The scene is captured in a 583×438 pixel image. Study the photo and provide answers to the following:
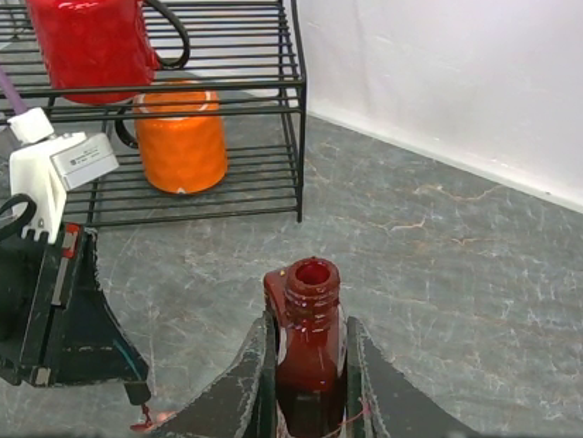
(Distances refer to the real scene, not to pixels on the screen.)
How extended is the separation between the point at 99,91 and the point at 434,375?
14.31 inches

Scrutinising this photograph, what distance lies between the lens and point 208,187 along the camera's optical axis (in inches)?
23.25

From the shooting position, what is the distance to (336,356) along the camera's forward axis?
123 mm

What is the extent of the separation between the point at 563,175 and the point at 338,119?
0.278 metres

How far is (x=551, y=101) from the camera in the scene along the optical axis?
578mm

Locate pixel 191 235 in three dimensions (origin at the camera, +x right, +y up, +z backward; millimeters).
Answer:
(-101, -17, -566)

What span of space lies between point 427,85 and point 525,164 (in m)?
0.148

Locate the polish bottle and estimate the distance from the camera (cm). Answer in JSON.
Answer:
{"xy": [308, 382], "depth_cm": 12.2}

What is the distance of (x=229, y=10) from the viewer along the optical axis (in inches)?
27.20

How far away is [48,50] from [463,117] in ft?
1.421

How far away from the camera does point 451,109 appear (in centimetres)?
64.1

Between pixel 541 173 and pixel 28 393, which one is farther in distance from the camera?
pixel 541 173

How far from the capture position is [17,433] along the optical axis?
1.394 ft

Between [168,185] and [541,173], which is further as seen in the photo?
[541,173]

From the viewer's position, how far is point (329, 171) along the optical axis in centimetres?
63.6

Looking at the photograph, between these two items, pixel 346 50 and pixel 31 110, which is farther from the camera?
pixel 346 50

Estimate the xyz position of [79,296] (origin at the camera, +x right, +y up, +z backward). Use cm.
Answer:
(-13.1, -4.8, -34.8)

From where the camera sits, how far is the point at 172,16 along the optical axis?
47.2cm
